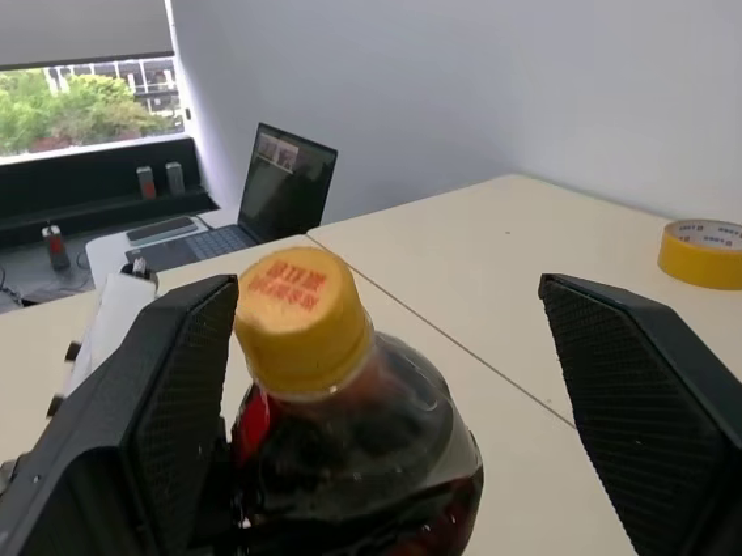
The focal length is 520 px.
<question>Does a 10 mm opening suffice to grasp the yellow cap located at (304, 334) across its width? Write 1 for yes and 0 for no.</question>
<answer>0</answer>
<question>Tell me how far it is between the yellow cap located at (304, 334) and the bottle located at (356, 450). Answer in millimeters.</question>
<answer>27 mm</answer>
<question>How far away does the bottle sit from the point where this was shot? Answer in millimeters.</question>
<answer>97 mm</answer>
